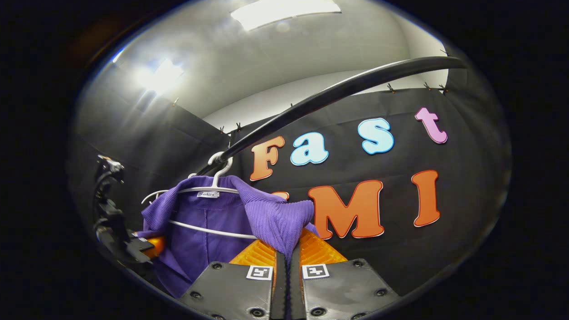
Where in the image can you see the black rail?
(338, 93)

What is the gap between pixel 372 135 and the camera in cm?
70.3

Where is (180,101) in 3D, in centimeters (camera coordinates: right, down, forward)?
(-195.3, -125.6, 200.2)

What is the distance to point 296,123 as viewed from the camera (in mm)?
1045

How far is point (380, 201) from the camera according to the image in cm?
54.8

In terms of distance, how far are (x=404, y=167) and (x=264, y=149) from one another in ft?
3.084

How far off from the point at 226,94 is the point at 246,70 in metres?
0.671

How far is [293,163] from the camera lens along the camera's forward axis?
2.974 ft

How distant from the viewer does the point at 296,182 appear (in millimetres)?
836

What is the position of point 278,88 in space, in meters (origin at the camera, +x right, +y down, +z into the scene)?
(-0.096, -1.218, 1.946)

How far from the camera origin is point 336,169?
0.743 metres

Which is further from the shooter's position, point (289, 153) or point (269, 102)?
point (269, 102)

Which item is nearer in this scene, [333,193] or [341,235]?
[341,235]

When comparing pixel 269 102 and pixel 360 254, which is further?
pixel 269 102

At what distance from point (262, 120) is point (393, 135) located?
107.3 cm

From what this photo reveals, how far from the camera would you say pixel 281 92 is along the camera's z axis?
6.089 feet

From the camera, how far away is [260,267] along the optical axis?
59mm

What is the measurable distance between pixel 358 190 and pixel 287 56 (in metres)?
1.932
